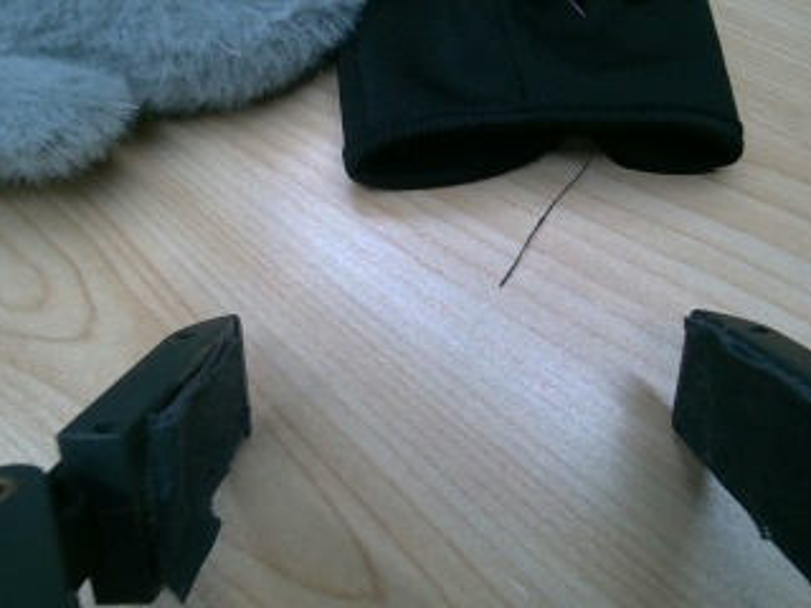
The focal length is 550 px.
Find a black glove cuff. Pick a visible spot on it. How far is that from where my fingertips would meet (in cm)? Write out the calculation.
Where the fingertips would meet: at (455, 335), depth ≈ 11.2 cm
Black glove cuff: at (541, 120), depth ≈ 11.6 cm
Forward = object depth - fingertip depth = 11.6 - 11.2 = 0.4 cm
Right of the fingertips ≈ 1.8 cm
Down from the fingertips ≈ -4.5 cm
Straight-line distance = √(forward² + right² + down²) = √(0.4² + 1.8² + (-4.5)²) = 4.9 cm
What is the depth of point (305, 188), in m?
0.130
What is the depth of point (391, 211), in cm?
12.7
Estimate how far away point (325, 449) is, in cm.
10.1
